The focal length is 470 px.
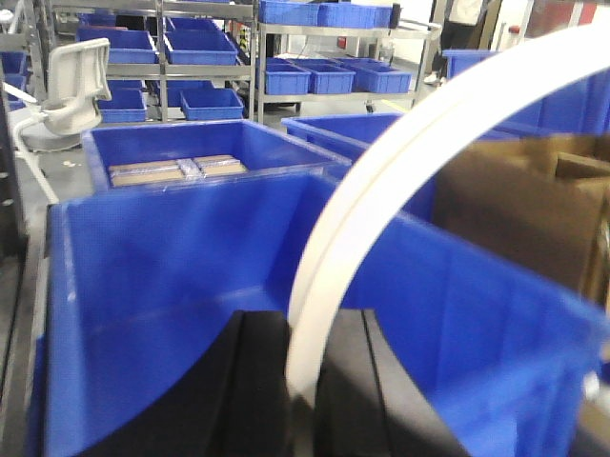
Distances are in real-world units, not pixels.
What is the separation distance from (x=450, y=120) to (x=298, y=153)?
2.426 feet

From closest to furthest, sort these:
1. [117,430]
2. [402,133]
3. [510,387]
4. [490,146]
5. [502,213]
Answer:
[117,430] → [402,133] → [510,387] → [502,213] → [490,146]

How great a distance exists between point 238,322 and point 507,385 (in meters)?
0.212

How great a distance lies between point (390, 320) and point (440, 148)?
448 millimetres

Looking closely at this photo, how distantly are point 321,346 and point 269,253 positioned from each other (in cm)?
55.2

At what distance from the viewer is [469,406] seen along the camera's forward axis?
9.82 inches

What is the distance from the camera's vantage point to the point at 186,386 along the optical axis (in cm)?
8.4

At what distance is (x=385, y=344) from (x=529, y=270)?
559mm

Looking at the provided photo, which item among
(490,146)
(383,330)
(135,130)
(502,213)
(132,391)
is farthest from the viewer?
(135,130)

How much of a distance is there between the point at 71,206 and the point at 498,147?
64.0 cm

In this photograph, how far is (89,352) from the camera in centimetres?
52.1

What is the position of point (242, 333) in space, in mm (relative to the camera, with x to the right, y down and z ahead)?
(-12, 28, 104)

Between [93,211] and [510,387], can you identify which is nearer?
[510,387]

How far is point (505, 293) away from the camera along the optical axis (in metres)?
0.371

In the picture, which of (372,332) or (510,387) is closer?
(372,332)

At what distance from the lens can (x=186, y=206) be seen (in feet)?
1.882

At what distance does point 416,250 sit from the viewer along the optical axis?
0.459m

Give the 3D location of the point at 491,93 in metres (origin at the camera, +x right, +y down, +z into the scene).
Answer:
(0.036, -0.021, 0.088)

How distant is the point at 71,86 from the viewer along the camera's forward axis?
2127mm

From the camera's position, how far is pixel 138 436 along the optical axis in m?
0.066

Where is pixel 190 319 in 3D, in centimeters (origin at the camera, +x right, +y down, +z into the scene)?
(-12.9, 13.5, 57.4)

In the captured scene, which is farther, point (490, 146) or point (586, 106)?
point (586, 106)

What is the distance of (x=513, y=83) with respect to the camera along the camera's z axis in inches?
3.48
